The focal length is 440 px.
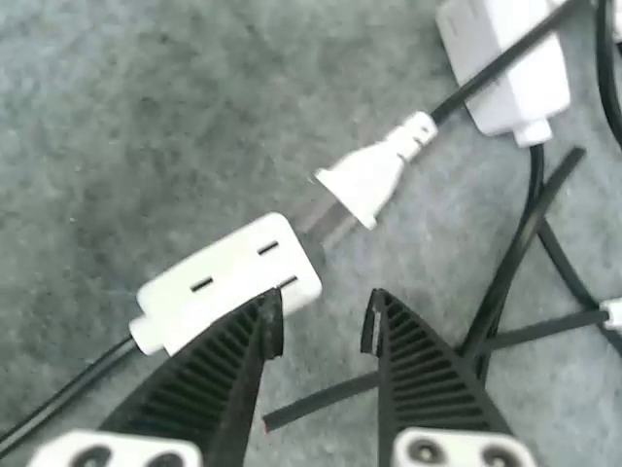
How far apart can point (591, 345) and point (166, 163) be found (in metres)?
0.17

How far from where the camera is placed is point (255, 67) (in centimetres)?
15.0

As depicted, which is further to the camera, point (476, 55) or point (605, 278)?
point (605, 278)

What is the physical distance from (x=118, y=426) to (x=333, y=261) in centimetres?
9.1

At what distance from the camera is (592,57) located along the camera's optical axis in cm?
17.3

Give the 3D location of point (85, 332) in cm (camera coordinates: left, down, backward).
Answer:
(7.6, 3.1, -14.1)

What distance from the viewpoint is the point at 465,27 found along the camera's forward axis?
14.6cm

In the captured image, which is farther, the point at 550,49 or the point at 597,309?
the point at 597,309

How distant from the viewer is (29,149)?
0.14 m

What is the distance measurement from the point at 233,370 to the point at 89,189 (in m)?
0.09

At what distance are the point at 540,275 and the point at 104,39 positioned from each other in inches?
6.91

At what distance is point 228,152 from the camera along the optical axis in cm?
14.9

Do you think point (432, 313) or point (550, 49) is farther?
point (432, 313)

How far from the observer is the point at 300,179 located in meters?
0.15

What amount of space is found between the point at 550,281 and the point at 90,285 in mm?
165

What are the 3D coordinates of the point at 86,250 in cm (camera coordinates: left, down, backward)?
(7.5, 0.5, -14.1)

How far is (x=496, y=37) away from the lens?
0.14 meters

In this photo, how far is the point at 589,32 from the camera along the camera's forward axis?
0.567 ft

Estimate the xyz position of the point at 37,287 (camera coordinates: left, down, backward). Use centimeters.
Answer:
(8.9, 1.7, -13.8)

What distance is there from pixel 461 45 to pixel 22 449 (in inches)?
7.69

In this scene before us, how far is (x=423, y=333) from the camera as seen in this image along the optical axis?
0.11 m
